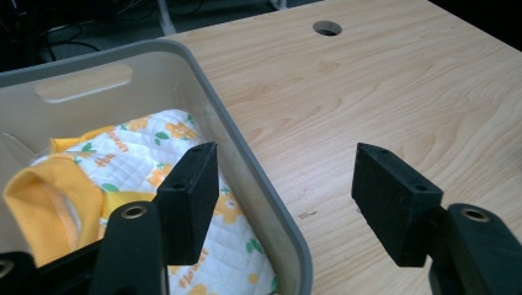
Quick check: width of the slot handle at x=83, y=82?
~2.4cm.

Please report the distance between the lens and the cloth at x=140, y=148.
~24.3cm.

